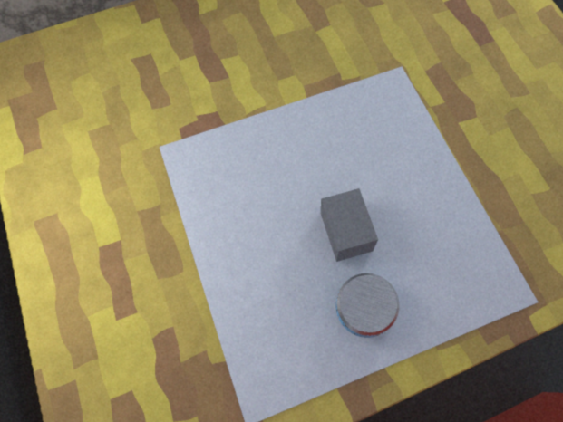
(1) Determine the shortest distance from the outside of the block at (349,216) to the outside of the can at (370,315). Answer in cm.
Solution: 3.3 centimetres
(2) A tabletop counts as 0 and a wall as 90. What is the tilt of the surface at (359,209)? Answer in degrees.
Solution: 0 deg
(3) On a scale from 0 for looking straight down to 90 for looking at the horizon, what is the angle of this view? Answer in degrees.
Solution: 22 deg
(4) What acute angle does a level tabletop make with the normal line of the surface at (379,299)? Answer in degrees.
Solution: 90 deg
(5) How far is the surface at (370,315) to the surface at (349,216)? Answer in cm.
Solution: 13.7 centimetres
